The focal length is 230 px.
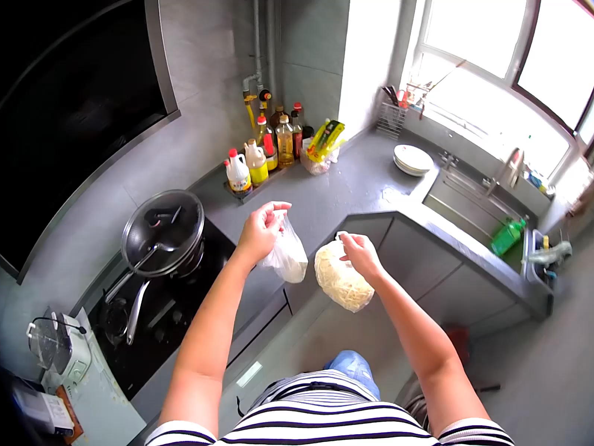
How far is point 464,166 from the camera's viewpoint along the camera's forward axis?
97.1 cm

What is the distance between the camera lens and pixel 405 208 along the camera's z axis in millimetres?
884

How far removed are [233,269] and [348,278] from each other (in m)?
0.300

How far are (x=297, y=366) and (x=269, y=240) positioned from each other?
145.8 centimetres

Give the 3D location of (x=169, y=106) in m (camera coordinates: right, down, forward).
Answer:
(-0.426, -0.378, 0.591)

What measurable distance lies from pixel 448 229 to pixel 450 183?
0.427 meters

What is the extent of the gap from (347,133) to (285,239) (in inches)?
33.90

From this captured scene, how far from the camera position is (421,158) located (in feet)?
3.313

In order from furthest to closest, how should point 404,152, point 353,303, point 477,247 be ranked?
point 404,152 > point 477,247 > point 353,303

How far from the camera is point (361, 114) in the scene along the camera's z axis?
1.130m

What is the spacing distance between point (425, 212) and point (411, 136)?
52.9 centimetres

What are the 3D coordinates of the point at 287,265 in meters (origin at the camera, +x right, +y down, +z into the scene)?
(-0.026, 0.108, 0.585)

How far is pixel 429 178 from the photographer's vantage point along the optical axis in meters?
1.006

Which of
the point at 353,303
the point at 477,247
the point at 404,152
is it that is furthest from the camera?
the point at 404,152

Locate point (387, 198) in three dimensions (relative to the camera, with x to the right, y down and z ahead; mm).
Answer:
(386, -106, 923)

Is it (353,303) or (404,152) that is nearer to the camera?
(353,303)

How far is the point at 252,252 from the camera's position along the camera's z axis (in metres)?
0.380

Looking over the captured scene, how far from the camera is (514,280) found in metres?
0.624

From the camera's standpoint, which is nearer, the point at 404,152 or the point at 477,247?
the point at 477,247

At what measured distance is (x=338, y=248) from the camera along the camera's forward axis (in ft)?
1.923

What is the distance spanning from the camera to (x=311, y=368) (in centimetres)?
151.4

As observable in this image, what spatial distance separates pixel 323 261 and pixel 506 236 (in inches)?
42.68
